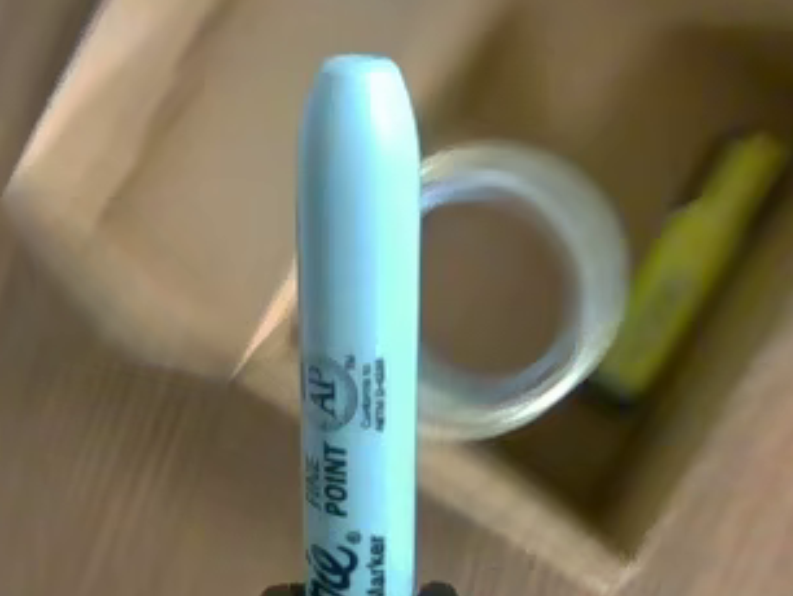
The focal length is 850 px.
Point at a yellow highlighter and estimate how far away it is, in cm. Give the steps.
Position in the image: (690, 255)
Opposite edges: (604, 392), (767, 133)
Apparent size = √((767 - 604)² + (392 - 133)²) = 306 px
Actual size ≈ 11.8 cm
Distance from the camera = focal length · actual size / apparent size = 850 · 11.8 / 306 = 32.8 cm
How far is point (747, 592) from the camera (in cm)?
33.8
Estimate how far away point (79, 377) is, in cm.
37.5
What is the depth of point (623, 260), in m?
0.336
